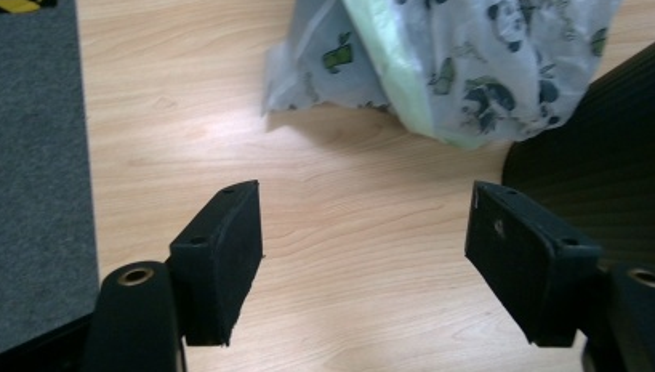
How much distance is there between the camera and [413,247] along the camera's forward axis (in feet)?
1.15

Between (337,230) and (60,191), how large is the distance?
978 millimetres

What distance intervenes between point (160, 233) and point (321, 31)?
23.9cm

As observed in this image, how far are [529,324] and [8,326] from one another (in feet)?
4.14

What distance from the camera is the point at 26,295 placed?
92.6cm

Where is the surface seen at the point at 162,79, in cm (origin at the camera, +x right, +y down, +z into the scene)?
(-17.2, -11.1, 36.3)

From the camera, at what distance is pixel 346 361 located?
330 mm

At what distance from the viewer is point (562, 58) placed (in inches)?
10.15

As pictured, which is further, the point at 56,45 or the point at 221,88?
the point at 56,45

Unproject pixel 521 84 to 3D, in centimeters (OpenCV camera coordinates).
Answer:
(13.7, -7.2, 24.3)

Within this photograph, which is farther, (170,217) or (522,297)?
(170,217)

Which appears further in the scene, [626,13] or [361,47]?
[626,13]

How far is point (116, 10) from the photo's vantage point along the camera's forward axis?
373 mm

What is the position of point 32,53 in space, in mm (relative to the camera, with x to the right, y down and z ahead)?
(-865, -388, 1022)

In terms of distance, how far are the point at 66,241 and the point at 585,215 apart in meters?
1.15

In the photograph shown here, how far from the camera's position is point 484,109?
0.923 feet

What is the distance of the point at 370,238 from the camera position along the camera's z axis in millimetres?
350

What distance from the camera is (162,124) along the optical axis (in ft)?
1.17

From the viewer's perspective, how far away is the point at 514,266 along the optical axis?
0.08 m

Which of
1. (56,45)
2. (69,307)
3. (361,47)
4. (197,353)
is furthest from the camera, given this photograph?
(56,45)

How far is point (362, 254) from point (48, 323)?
1004 millimetres

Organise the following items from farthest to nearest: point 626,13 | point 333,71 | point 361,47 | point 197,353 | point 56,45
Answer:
point 56,45, point 626,13, point 197,353, point 333,71, point 361,47

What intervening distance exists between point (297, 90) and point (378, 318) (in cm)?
23.1
